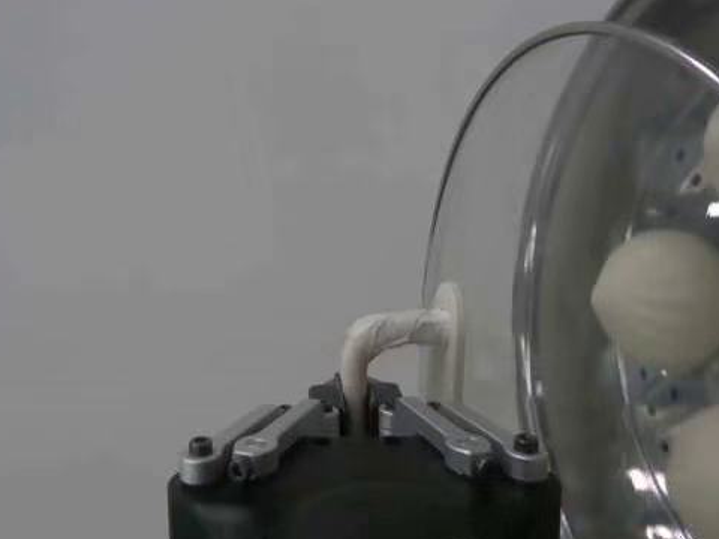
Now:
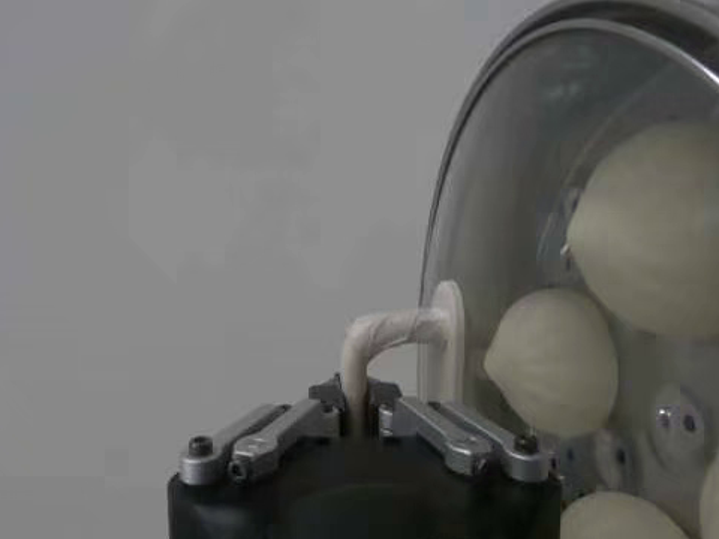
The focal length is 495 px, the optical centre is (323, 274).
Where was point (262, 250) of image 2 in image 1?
[344, 229]
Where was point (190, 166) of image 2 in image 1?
[281, 148]
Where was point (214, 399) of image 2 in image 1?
[290, 371]
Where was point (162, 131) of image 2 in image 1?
[257, 114]
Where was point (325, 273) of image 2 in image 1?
[402, 253]
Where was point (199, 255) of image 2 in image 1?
[284, 231]
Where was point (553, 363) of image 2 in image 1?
[671, 284]
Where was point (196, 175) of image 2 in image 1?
[286, 156]
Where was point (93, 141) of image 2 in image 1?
[194, 121]
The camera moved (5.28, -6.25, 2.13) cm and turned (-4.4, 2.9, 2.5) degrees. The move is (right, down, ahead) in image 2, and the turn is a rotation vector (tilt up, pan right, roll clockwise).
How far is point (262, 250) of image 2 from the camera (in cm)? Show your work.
Match in image 1: (344, 229)
Lens distortion: small
Without the rotation = (344, 229) rotated by (4.4, -2.9, -2.5) degrees = (316, 190)
Disparity in y = 190 - 250 = -60 px
Pixels from centre = 190 - 274 = -84 px
Depth = (focal length * move down - pixels from centre * move ahead) / disparity = (495 * (-6.25) - (-84) * 2.13) / (-60) = (-3093.75 - (-178.92)) / (-60) = -2914.83 / (-60) = 48.6 cm
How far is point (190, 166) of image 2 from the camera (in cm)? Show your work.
Match in image 1: (281, 148)
Lens distortion: small
Without the rotation = (281, 148) rotated by (4.4, -2.9, -2.5) degrees = (248, 108)
Disparity in x = 248 - 190 = 58 px
Pixels from centre = 248 - 323 = -75 px
Depth = (focal length * move right - pixels from centre * move ahead) / disparity = (495 * 5.28 - (-75) * 2.13) / 58 = (2613.6 - (-159.75)) / 58 = 2773.35 / 58 = 47.8 cm
